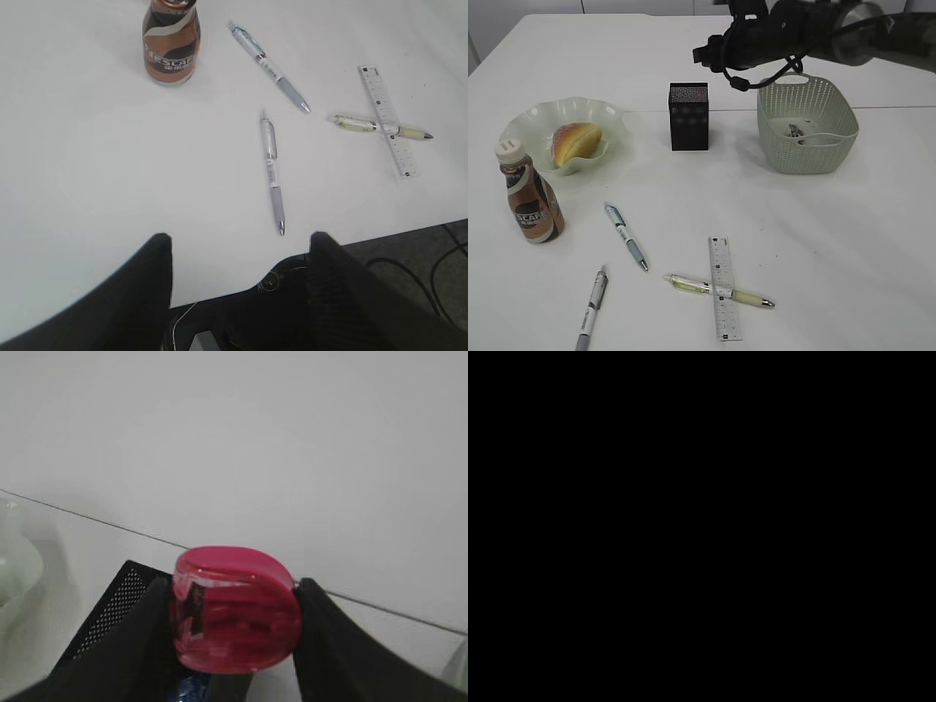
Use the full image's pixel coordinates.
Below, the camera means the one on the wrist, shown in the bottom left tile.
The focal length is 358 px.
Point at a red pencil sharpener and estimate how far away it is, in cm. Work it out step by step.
Location: (236, 608)
Opposite edges: (171, 609), (299, 609)
Span in pixels = 299 − 171 = 128 px
Real span ≈ 3.6 cm
Distance from the camera = focal length × real span ÷ span in pixels = 358 × 3.6 ÷ 128 = 10.1 cm
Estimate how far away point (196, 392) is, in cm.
50.3
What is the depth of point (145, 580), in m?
0.21
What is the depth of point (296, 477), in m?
0.39
